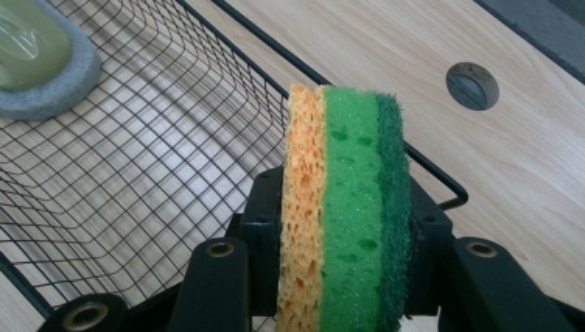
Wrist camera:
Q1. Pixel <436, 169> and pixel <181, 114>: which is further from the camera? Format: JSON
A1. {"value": "pixel <181, 114>"}

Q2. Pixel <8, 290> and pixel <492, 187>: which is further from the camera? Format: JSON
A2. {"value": "pixel <492, 187>"}

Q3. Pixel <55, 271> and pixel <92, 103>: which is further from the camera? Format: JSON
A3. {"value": "pixel <92, 103>"}

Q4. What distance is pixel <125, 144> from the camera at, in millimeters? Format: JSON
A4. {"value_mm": 243}

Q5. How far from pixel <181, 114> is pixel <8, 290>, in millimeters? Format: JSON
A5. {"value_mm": 152}

